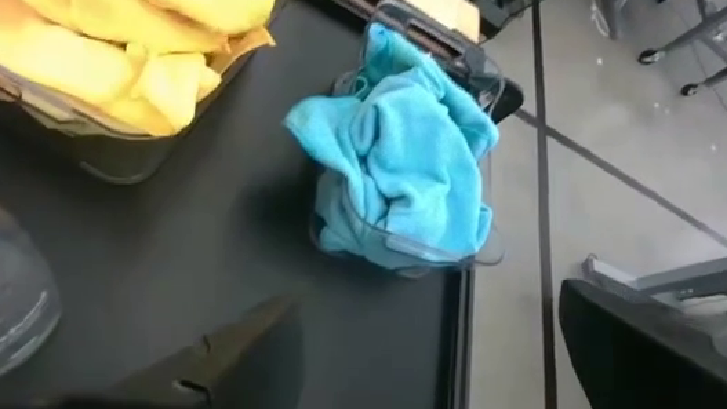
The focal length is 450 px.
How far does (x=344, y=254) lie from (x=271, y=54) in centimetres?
22.9

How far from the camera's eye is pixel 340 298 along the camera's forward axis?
428 mm

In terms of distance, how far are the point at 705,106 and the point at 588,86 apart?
1.643 meters

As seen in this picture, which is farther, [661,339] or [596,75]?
[596,75]

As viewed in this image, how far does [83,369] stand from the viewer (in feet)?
1.032

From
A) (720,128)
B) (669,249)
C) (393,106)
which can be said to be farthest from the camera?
(720,128)

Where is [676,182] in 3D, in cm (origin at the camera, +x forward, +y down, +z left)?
(269.6, -14.2, -198.3)

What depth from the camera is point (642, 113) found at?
278.8 centimetres

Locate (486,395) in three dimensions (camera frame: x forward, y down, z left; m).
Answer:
(1.444, 0.639, -0.410)

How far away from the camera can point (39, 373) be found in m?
0.303

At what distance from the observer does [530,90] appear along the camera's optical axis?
222.7cm

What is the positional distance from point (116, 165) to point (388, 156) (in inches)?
8.44

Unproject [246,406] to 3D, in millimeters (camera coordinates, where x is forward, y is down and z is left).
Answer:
(68, 31, 18)

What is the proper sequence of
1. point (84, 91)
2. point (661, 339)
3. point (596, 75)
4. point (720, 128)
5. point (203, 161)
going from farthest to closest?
point (720, 128)
point (596, 75)
point (203, 161)
point (84, 91)
point (661, 339)

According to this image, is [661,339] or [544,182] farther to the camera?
[544,182]

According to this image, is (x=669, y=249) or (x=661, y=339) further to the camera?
(x=669, y=249)

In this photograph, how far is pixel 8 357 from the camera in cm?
24.8

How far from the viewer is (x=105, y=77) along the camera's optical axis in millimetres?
281

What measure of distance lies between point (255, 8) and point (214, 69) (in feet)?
0.190

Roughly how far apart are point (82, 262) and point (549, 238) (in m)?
1.863

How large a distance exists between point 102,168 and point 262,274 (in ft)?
0.490

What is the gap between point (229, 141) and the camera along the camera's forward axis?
1.413 ft

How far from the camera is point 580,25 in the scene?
109.41 inches
